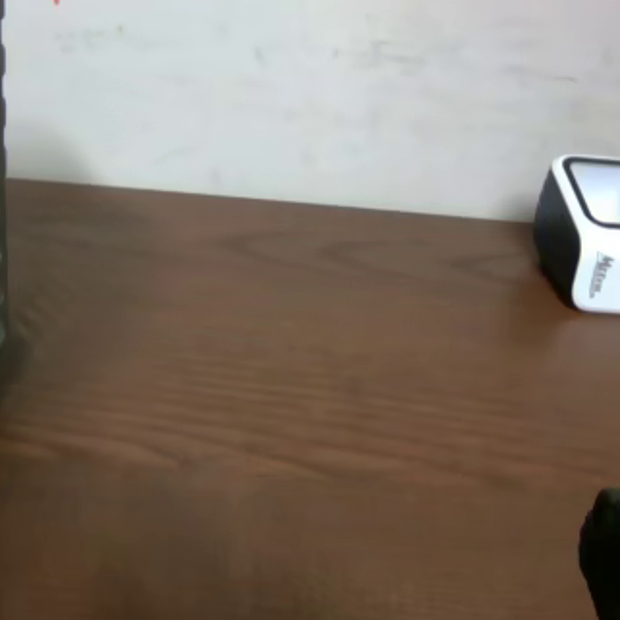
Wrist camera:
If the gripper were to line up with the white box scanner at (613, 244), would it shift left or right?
right

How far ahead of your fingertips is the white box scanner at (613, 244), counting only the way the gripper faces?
359 mm

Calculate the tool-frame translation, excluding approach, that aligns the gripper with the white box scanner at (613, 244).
right: 243 mm, down: 92 mm

